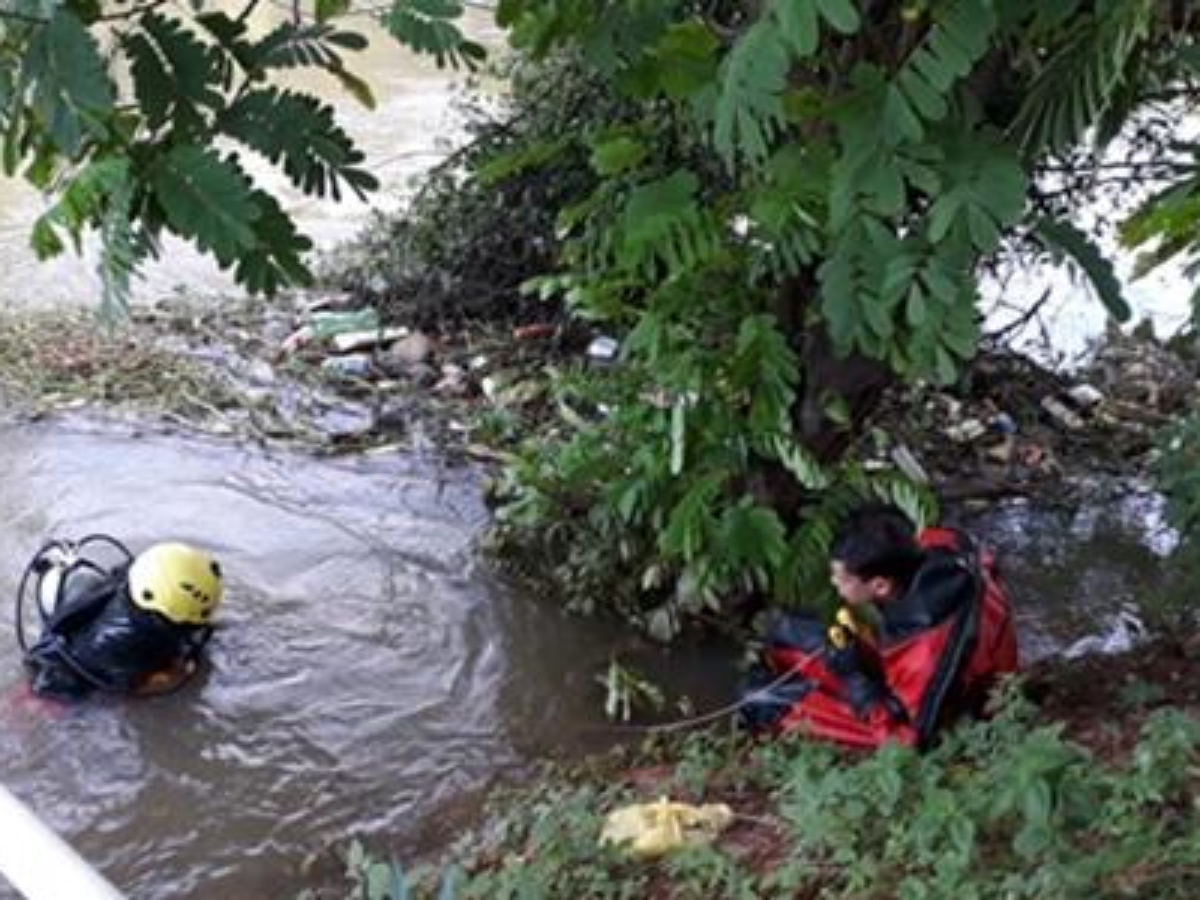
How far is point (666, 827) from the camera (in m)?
3.32
